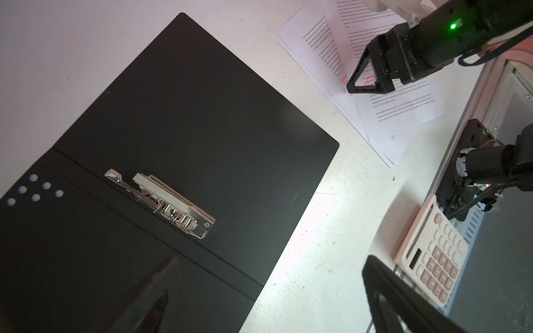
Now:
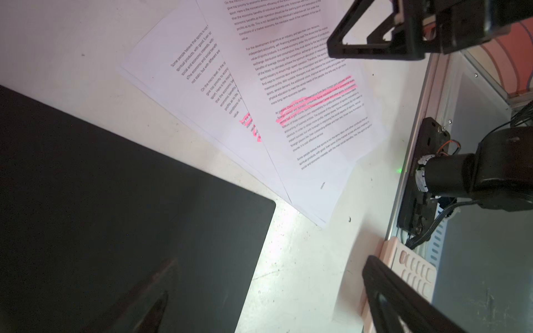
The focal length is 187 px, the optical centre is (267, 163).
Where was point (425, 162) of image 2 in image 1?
[466, 152]
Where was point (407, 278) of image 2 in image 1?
[439, 239]
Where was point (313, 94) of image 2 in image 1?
hidden
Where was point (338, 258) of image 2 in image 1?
[380, 204]
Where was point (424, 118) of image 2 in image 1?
[470, 120]
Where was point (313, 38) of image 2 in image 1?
hidden
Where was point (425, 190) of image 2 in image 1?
[465, 175]
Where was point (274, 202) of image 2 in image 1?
[339, 143]
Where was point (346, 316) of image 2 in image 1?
[380, 253]
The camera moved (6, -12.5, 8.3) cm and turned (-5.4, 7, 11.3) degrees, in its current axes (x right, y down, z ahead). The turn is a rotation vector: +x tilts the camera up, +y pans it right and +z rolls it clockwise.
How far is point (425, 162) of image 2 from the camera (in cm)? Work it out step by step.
Match in image 1: (466, 152)
Lens distortion: small
Without the rotation = (466, 152) rotated by (5.4, -7, -11.3) degrees = (419, 103)
Shift in y = 103 - 162 = -59 px
Pixels from centre = 103 - 163 = -60 px
Depth = (focal length * move down - pixels from centre * move ahead) / shift = (187 * (-12.5) - (-60) * 8.3) / (-59) = (-2337.5 - (-498)) / (-59) = -1839.5 / (-59) = 31.2 cm
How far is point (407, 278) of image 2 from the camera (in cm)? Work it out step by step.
Match in image 1: (439, 239)
Lens distortion: small, but non-square pixels can throw off triangulation
Depth by eye ~ 27.0 cm
